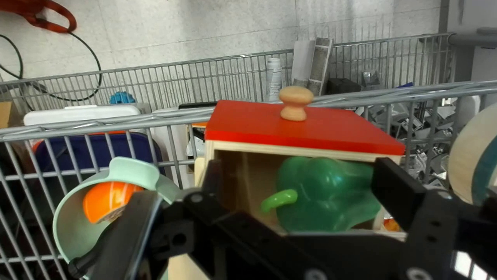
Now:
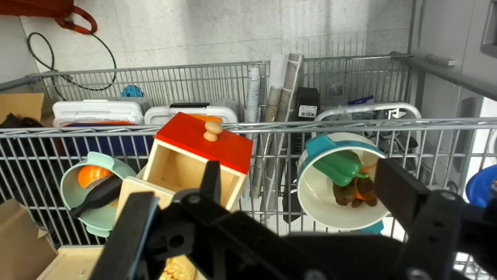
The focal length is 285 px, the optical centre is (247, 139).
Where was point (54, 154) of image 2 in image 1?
[32, 169]
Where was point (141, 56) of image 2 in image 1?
[132, 56]
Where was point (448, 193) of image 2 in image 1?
on the gripper
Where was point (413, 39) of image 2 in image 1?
[450, 17]
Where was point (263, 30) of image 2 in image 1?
[277, 18]
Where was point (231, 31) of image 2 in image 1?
[239, 20]
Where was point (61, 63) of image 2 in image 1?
[32, 70]
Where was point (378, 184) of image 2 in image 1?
on the gripper
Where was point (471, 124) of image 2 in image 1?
out of view
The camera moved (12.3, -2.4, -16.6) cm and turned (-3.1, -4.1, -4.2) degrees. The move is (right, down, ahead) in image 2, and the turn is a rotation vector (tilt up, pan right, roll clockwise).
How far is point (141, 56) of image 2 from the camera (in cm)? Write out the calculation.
Same point in image 1: (132, 56)
Lens distortion: small
With the camera's turn undone = (132, 56) rotated by (3.1, 4.1, 4.2) degrees = (160, 34)
Parallax in y = 34 − 56 = -22 px
Pixels from centre = 34 − 139 = -105 px
Depth = (focal length × move down − pixels from centre × move ahead) / parallax = (285 × (-2.4) − (-105) × (-16.6)) / (-22) = (-684 − 1743) / (-22) = -2427 / (-22) = 110.3 cm
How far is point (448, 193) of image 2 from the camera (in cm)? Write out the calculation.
Same point in image 1: it moves with the camera, so can't triangulate
Depth by eye ≈ 11.6 cm
